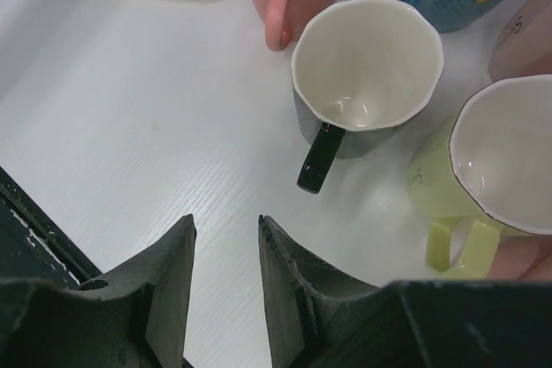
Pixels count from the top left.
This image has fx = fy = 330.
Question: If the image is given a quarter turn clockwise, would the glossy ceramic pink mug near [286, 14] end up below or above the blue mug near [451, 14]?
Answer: above

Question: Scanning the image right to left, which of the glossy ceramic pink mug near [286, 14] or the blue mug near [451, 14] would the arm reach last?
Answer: the glossy ceramic pink mug

